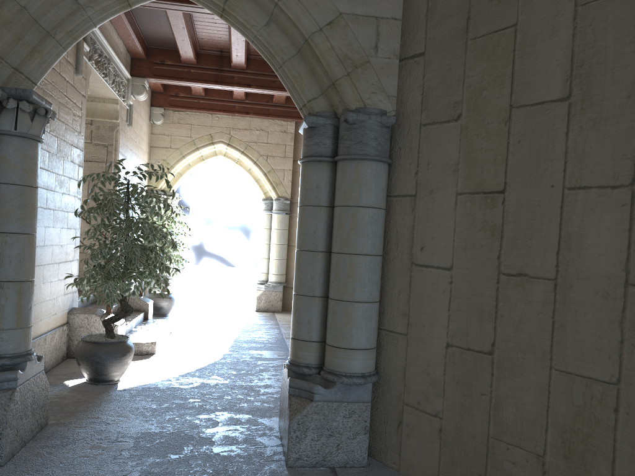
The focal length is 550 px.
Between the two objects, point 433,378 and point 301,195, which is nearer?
point 433,378

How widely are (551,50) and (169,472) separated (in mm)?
2421

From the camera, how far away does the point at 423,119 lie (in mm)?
2635

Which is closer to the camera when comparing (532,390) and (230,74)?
(532,390)

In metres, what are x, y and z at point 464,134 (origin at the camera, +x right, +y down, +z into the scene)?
(0.65, -0.57, 2.43)

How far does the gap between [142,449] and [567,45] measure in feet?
8.65

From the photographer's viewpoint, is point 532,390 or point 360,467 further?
point 360,467

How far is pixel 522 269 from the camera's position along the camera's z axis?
2183 millimetres

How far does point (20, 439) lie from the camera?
267 centimetres

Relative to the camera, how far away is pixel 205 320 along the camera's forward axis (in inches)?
285

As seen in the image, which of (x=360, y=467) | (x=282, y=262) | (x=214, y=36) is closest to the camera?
(x=360, y=467)

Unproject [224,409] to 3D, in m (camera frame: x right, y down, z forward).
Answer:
(-0.59, 0.93, 3.52)

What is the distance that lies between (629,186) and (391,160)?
114 cm

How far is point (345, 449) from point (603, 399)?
1244 mm

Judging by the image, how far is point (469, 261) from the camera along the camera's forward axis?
2.39 metres

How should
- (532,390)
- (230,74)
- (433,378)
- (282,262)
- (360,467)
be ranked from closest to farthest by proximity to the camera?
(532,390), (433,378), (360,467), (230,74), (282,262)

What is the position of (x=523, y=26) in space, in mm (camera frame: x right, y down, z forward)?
(830, -955, 2211)

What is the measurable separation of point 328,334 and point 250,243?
762 centimetres

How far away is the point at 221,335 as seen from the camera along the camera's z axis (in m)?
6.17

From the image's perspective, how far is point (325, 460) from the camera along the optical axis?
2691 mm

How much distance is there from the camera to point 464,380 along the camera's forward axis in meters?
2.39

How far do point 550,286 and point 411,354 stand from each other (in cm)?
80

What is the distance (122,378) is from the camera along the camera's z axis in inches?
162
